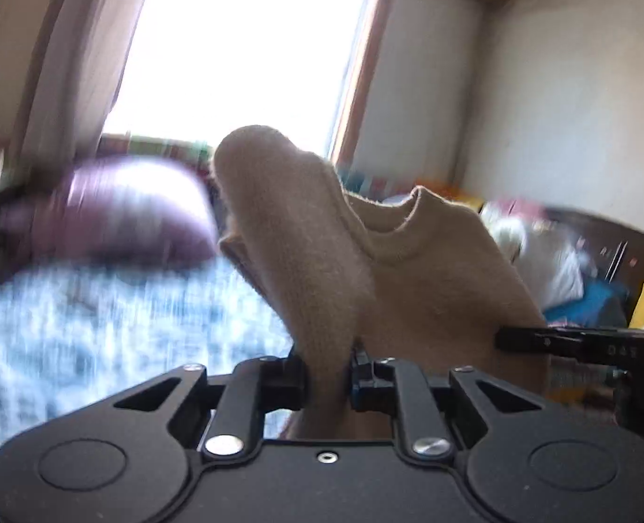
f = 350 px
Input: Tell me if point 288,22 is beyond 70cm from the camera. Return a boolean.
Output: true
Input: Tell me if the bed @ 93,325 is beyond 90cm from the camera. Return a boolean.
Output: false
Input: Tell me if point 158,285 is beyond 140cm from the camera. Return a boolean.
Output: false
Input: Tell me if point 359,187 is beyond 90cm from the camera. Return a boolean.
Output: true
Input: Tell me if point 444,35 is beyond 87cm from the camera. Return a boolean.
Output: true
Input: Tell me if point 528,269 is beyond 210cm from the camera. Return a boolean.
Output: false
